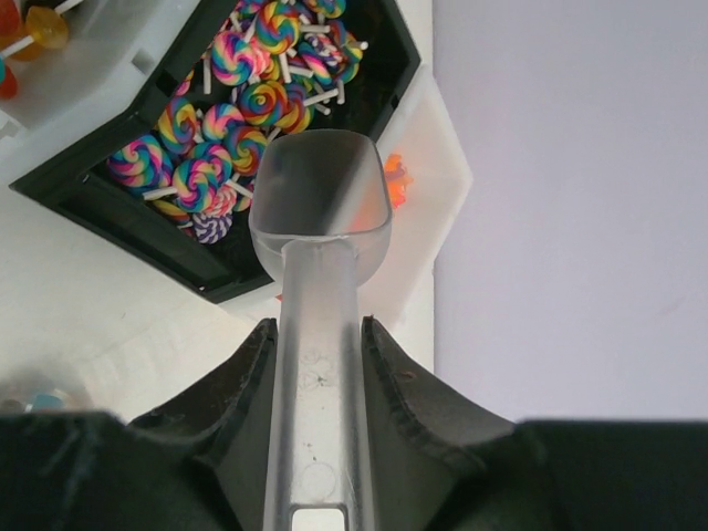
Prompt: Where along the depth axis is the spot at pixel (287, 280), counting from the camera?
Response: Approximately 150 millimetres

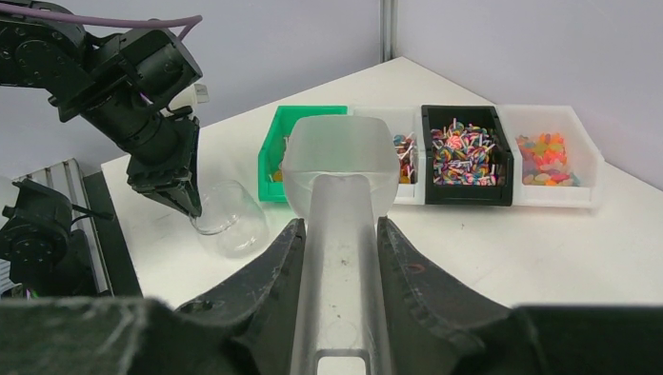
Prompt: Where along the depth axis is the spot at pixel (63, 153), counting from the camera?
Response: Approximately 759 millimetres

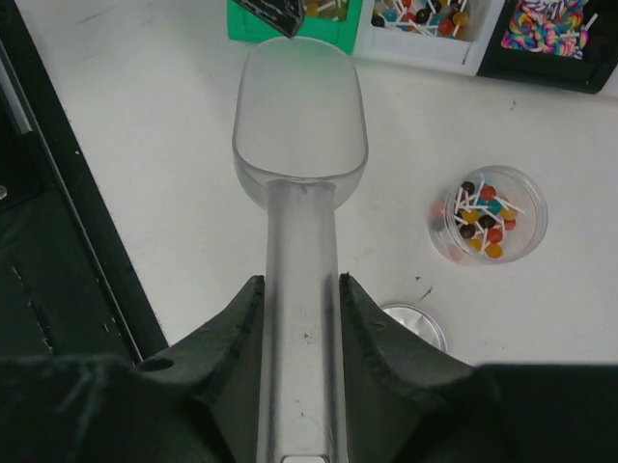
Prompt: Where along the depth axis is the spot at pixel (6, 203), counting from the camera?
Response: Approximately 397 millimetres

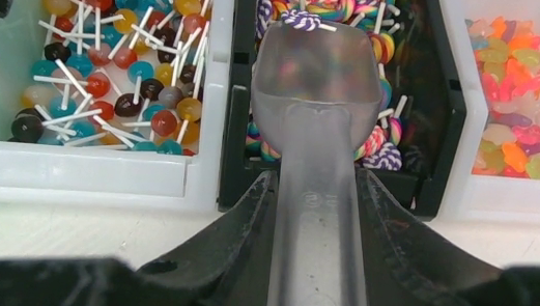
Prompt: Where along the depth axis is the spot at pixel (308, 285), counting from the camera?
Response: Approximately 108 millimetres

